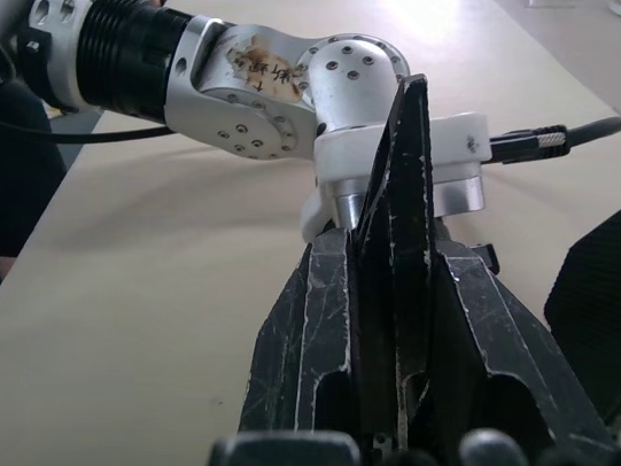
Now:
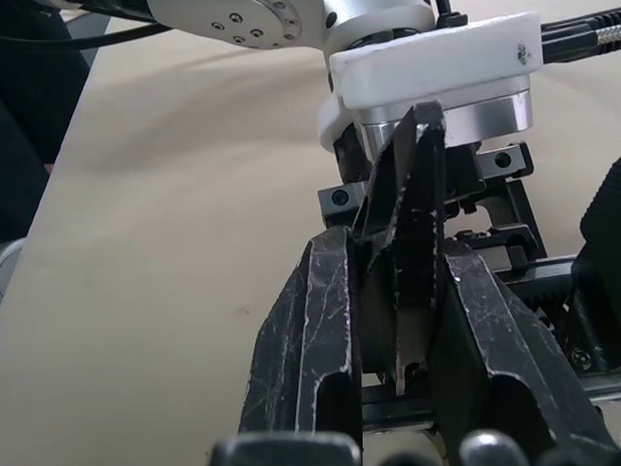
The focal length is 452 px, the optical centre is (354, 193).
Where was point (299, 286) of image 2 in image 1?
on the gripper
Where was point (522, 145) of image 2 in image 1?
[489, 245]
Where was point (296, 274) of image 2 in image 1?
on the gripper
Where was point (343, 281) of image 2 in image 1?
on the gripper
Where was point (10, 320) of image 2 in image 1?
out of view
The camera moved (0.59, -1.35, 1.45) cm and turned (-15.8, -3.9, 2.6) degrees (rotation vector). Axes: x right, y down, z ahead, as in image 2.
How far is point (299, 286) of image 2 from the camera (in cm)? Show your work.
Match in image 1: it moves with the camera, so can't triangulate
Depth ~ 7.4 cm
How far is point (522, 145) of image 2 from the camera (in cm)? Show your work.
Match in image 1: (489, 245)
Lens distortion: small
Corrected for the turn = (489, 245) rotated by (15.8, 3.9, -2.6) degrees = (524, 112)
Shift in y = 112 - 145 = -33 px
Pixels from centre = 112 - 193 = -81 px
Depth = (focal length * move down - pixels from centre * move ahead) / shift = (452 * (-1.35) - (-81) * 1.45) / (-33) = (-610.2 - (-117.45)) / (-33) = -492.75 / (-33) = 14.9 cm
